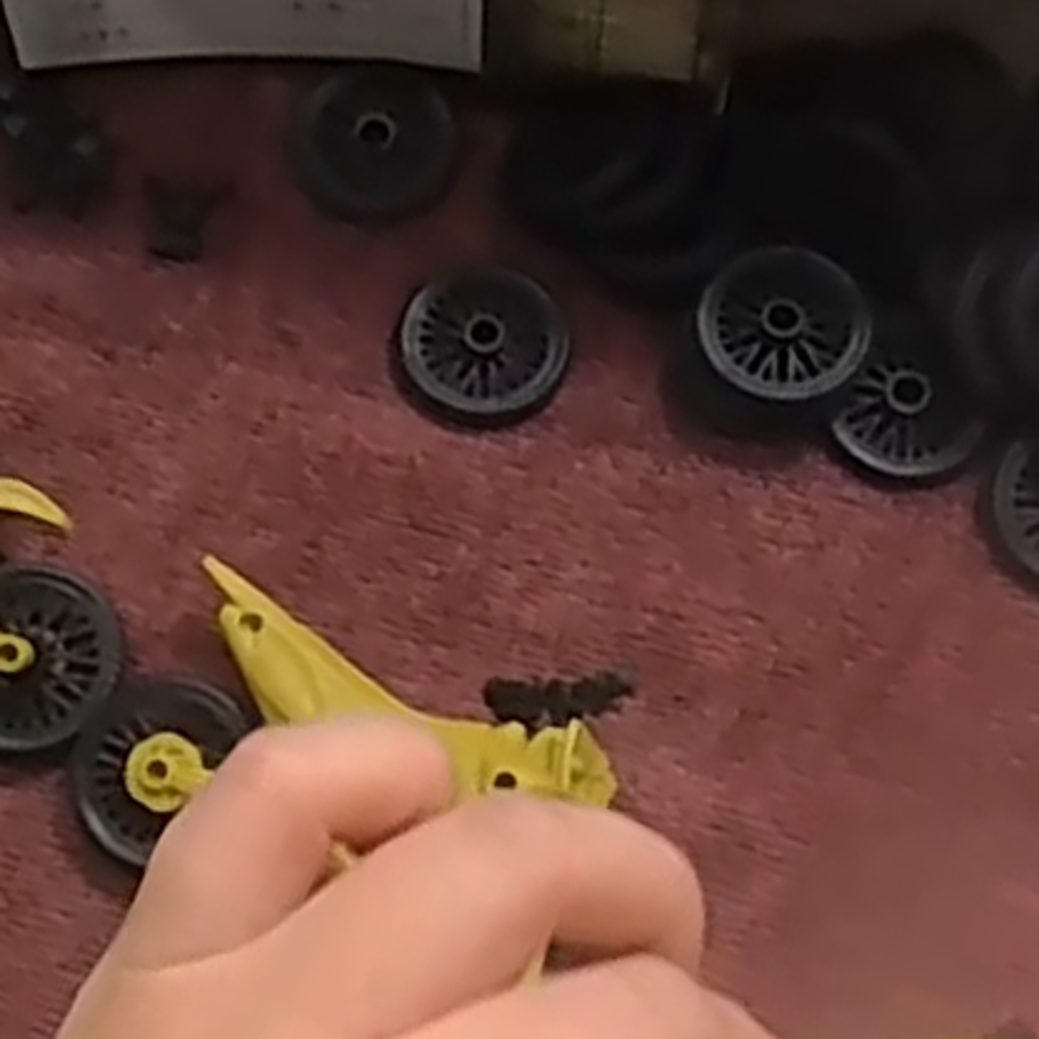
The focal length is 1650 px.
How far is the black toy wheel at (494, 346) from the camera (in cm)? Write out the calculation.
Endpoints: (395, 346), (571, 346)
Physical size ≈ 3.9 cm
Apparent size = 571 − 395 = 176 px
Depth = focal length × physical size / apparent size = 1650 × 3.9 / 176 = 36.6 cm
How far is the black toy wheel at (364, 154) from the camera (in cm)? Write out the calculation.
Endpoints: (291, 145), (458, 145)
Physical size ≈ 3.8 cm
Apparent size = 458 − 291 = 167 px
Depth = focal length × physical size / apparent size = 1650 × 3.8 / 167 = 37.5 cm
